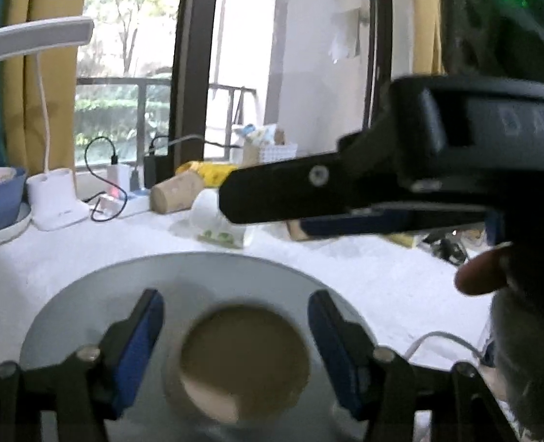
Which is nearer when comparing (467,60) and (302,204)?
(302,204)

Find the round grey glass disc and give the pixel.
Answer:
[90, 311]

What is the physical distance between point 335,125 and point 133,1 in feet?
2.972

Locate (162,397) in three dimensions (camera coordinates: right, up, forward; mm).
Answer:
(-71, -121, 167)

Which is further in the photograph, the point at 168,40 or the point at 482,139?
the point at 168,40

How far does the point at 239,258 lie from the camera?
37.8 centimetres

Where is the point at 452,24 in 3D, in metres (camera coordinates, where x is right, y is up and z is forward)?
(0.093, 0.095, 0.103)

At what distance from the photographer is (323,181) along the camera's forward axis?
7.8 centimetres

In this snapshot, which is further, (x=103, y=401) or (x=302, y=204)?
(x=302, y=204)

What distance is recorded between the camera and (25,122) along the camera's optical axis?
0.354 meters

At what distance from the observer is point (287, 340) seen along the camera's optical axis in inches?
4.30

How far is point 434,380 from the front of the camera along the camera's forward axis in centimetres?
6.9

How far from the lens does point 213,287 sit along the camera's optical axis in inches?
12.21

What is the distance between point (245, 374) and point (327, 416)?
0.380ft

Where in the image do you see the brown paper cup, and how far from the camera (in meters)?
[242, 362], 0.102 meters

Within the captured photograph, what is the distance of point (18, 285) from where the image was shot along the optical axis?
23.4cm

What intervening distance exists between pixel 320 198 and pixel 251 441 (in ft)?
0.520

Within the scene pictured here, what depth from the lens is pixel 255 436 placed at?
15.1cm

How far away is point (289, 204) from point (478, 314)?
14.54 inches
